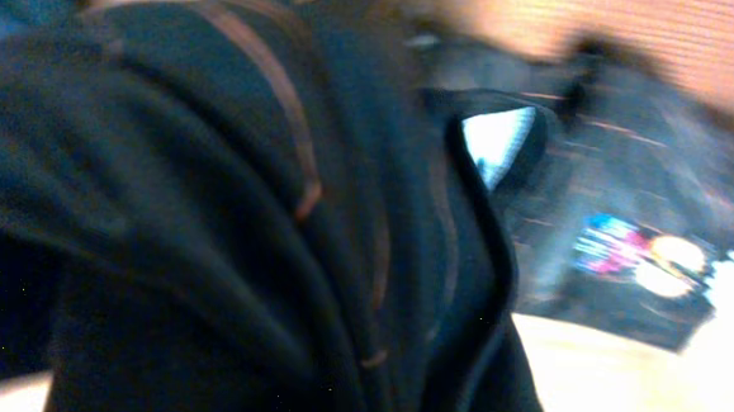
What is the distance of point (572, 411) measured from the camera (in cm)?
32.7

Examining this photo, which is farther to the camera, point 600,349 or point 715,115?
point 600,349

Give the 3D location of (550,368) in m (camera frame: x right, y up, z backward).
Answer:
(0.135, -0.120, -0.303)

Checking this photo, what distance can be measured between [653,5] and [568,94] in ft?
0.19

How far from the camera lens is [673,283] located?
27.5cm

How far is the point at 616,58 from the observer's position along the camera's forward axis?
0.22 m

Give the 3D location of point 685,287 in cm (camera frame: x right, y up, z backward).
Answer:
(21.3, -5.5, -27.9)

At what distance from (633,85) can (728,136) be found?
0.08 metres

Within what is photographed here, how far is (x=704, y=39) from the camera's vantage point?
225 millimetres

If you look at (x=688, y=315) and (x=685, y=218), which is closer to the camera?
(x=685, y=218)

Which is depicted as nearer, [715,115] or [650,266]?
[715,115]

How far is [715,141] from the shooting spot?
0.808 feet

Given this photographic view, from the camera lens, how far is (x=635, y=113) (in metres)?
0.23

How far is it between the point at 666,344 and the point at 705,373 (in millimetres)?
70

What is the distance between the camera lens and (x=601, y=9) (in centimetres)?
20.9

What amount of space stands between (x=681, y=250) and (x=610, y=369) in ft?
0.36

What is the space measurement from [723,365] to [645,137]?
0.795 ft

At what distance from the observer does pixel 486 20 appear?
201mm

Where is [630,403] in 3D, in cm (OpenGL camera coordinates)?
(21.6, -16.2, -33.7)

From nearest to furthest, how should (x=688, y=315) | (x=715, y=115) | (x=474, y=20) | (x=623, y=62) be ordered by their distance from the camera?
(x=474, y=20) → (x=623, y=62) → (x=715, y=115) → (x=688, y=315)

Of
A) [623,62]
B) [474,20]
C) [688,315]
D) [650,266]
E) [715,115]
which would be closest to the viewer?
[474,20]

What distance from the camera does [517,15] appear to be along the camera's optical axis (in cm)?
20.3

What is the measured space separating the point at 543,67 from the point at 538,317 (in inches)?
6.34
